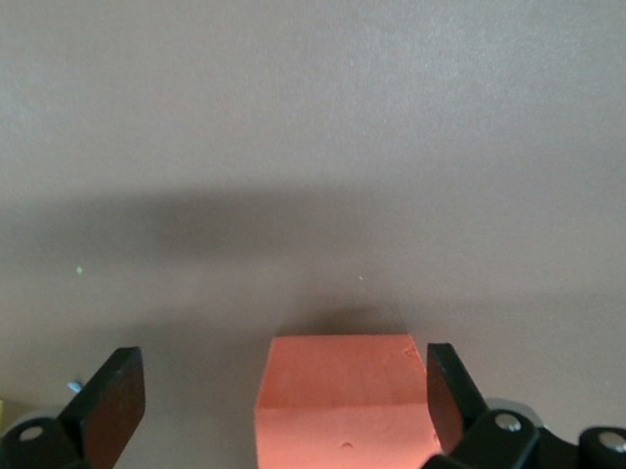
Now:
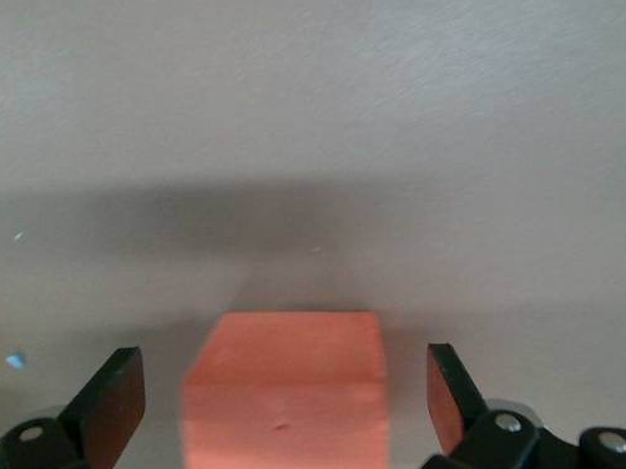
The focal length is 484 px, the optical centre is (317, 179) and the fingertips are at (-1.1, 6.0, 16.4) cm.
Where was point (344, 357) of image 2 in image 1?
[392, 377]
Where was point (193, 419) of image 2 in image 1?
[266, 440]
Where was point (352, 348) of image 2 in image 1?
[397, 370]
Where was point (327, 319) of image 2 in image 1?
[371, 342]
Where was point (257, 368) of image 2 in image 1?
[316, 391]
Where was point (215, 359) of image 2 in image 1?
[277, 383]
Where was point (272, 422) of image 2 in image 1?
[336, 440]
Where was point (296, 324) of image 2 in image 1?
[340, 346]
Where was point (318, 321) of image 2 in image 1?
[360, 342]
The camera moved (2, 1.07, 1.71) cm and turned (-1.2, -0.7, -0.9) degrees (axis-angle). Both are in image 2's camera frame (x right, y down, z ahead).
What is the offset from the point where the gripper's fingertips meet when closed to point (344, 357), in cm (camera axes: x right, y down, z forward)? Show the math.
Same point in image 1: (392, 377)
Lens distortion: small
Without the rotation = (392, 377) rotated by (1.2, 0.7, 0.9) degrees = (394, 367)
Shift in x = 394 - 344 = 50 px
Pixels from centre = 394 - 317 = 77 px
Depth = (focal length * move right - pixels from centre * move ahead) / shift = (484 * 2 - 77 * 1.71) / 50 = (968 - 131.67) / 50 = 836.33 / 50 = 16.7 cm
Right of the camera = (x - centre x) * depth / focal length = (344 - 317) * 16.7 / 484 = 0.9 cm
Down from the camera = (y - centre y) * depth / focal length = (357 - 179) * 16.7 / 484 = 6.1 cm
Offset = (right, down, depth) - fingertips = (0.9, 6.1, 16.7) - (-1.1, 6.0, 16.4) = (2.0, 0.1, 0.3) cm
Between the fingers? maybe
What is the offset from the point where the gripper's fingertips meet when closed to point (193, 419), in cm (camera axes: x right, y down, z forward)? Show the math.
Same point in image 1: (266, 440)
Lens distortion: small
Without the rotation = (266, 440) rotated by (1.2, 0.7, 0.9) degrees = (269, 426)
Shift in x = 269 - 193 = 76 px
Pixels from centre = 269 - 317 = -48 px
Depth = (focal length * move right - pixels from centre * move ahead) / shift = (484 * 2 - (-48) * 1.71) / 76 = (968 - (-82.08)) / 76 = 1050.08 / 76 = 13.8 cm
Right of the camera = (x - centre x) * depth / focal length = (193 - 317) * 13.8 / 484 = -3.5 cm
Down from the camera = (y - centre y) * depth / focal length = (419 - 179) * 13.8 / 484 = 6.8 cm
Offset = (right, down, depth) - fingertips = (-3.5, 6.8, 13.8) - (-1.1, 6.0, 16.4) = (-2.4, 0.8, -2.6) cm
Between the fingers? maybe
